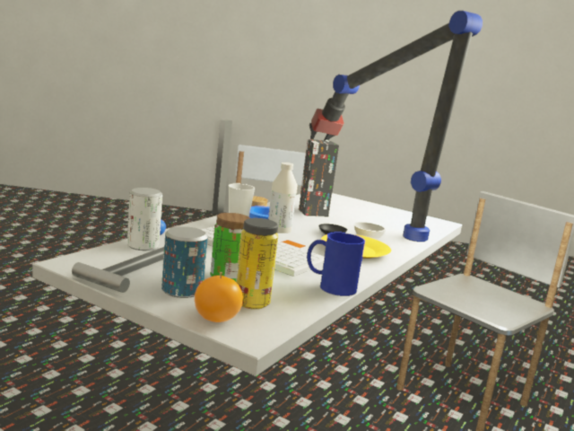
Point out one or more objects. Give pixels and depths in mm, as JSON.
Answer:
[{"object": "mug", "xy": [339, 263], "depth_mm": 1093}, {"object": "hammer", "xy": [117, 270], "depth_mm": 1046}, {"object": "jar", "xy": [256, 261], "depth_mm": 975}, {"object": "cup", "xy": [240, 198], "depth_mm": 1434}]

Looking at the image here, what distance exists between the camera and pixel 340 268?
109.5 centimetres

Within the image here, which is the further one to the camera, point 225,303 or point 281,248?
point 281,248

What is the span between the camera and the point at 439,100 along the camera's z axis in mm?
1445

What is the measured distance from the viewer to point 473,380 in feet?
8.735

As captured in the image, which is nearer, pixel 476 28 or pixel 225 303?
pixel 225 303

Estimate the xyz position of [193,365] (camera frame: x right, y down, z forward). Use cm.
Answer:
(-40.1, 64.3, 249.1)

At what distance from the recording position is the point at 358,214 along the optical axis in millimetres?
1752

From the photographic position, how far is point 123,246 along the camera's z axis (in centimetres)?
123.1

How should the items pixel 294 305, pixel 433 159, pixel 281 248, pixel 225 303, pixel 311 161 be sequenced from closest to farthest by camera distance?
pixel 225 303
pixel 294 305
pixel 281 248
pixel 433 159
pixel 311 161

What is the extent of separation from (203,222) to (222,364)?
4.052 feet

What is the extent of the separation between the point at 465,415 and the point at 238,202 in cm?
152.0

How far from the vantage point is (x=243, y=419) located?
2.166 metres

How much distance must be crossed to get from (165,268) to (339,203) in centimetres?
94.1

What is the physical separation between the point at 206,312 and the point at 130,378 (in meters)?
1.600

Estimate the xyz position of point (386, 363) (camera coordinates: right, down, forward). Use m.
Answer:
(0.463, 0.690, 2.719)

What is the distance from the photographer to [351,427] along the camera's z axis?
219.8 cm

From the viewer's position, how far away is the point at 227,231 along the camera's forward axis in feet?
3.513
